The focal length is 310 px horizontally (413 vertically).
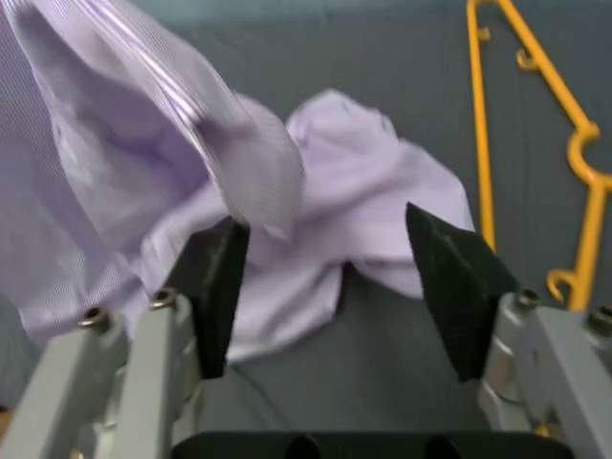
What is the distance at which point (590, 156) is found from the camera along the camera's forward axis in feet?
1.08

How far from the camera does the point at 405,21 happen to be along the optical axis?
0.48 metres

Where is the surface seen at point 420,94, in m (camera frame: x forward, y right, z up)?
(0.406, 0.154, 0.134)

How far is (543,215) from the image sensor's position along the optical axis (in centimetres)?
31.5

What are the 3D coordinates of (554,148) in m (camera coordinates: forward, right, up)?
(0.342, 0.280, 0.068)

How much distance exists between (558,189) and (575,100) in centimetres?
10.4

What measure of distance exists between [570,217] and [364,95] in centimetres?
25.6

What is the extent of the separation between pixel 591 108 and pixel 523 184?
11.7 cm

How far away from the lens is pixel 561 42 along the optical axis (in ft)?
1.32

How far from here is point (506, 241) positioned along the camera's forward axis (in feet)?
1.02

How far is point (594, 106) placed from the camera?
1.164 feet

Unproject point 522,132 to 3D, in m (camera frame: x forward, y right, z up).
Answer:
(0.357, 0.254, 0.085)

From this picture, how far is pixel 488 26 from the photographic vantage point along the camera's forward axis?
431 mm

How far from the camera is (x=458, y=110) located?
382 mm

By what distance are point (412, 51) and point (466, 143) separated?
14.8cm

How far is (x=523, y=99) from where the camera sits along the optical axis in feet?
1.23

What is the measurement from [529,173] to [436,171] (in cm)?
11.6

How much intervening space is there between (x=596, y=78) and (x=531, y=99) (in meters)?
0.08
